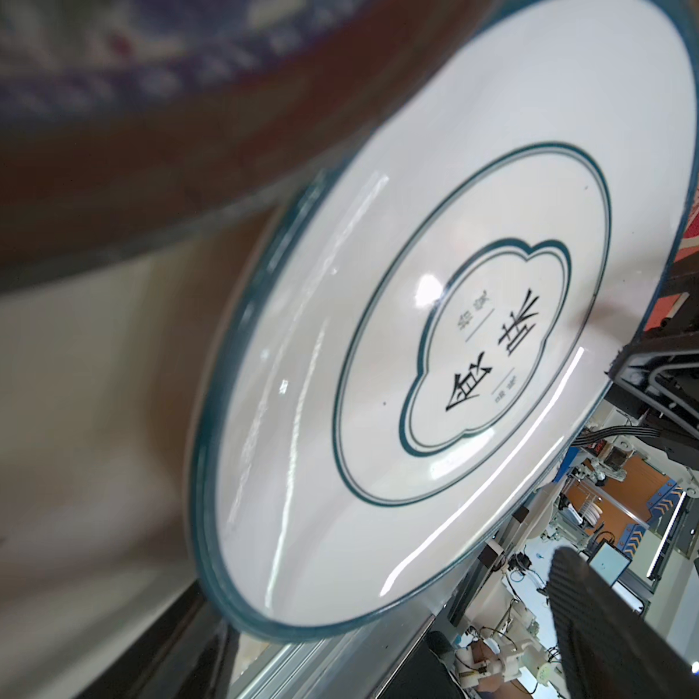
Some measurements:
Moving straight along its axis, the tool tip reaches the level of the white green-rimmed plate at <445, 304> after 3 cm.
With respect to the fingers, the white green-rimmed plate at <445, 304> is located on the right.
